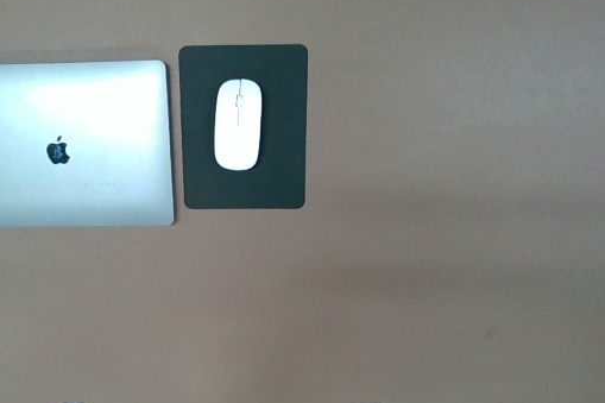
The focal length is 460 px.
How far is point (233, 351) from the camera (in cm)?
68.4
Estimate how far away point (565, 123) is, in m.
0.591
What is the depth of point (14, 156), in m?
0.617
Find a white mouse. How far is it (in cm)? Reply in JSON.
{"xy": [239, 98], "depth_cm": 57.3}
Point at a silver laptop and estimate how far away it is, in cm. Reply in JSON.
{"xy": [54, 143], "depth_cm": 61.0}
